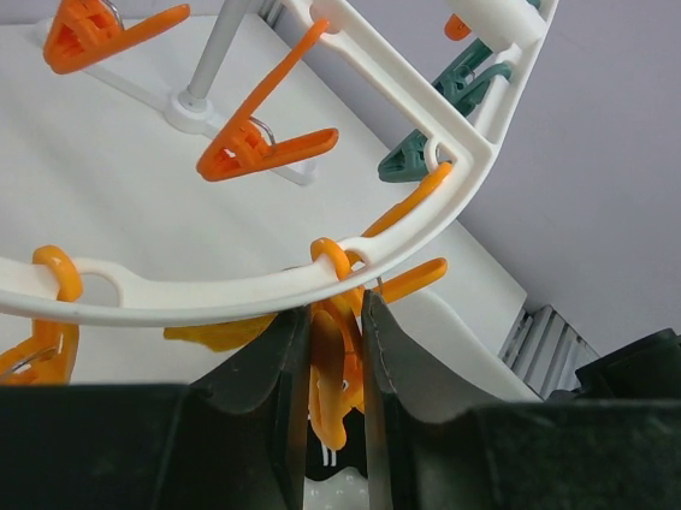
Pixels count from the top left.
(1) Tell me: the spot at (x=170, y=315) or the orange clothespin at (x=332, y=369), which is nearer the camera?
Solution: spot at (x=170, y=315)
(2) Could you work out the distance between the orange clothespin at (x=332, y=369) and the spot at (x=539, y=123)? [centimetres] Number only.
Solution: 67.4
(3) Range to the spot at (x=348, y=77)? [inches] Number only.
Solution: 32.7
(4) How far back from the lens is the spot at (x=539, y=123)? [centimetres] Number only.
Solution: 69.7
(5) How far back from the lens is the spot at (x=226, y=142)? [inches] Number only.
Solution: 6.7
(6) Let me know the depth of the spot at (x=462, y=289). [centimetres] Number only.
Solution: 70.9
